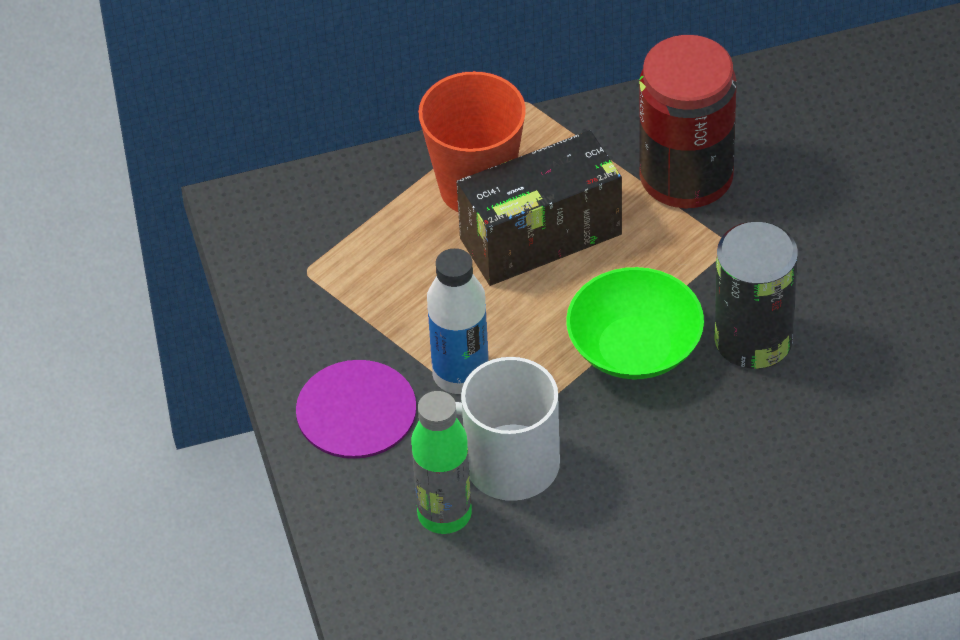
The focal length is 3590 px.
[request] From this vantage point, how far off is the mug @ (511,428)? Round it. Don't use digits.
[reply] Two hundred ninety-eight centimetres.
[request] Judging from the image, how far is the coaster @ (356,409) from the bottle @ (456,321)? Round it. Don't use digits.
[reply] Thirteen centimetres.
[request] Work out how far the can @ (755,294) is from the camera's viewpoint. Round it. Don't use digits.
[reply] Two hundred ninety-three centimetres.
